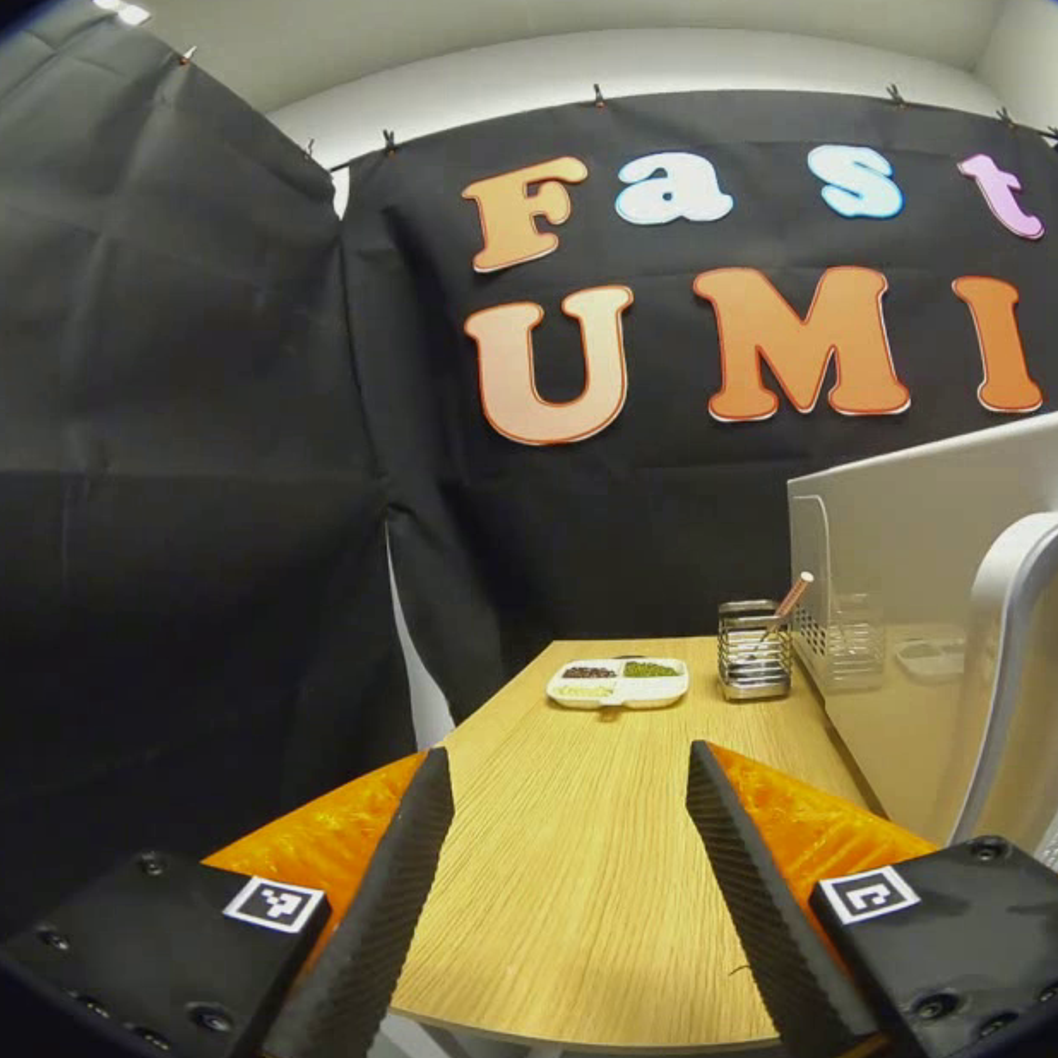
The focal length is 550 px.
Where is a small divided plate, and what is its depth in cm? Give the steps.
Position in the image: (572, 690)
Opposite edges: (548, 683), (687, 683)
Apparent size = 687 − 548 = 139 px
Physical size ≈ 16.2 cm
Depth = focal length × physical size / apparent size = 550 × 16.2 / 139 = 64.1 cm
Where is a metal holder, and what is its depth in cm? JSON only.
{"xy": [754, 634], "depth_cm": 57.0}
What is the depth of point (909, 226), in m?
0.76
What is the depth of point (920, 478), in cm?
23.3
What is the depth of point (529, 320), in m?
0.95
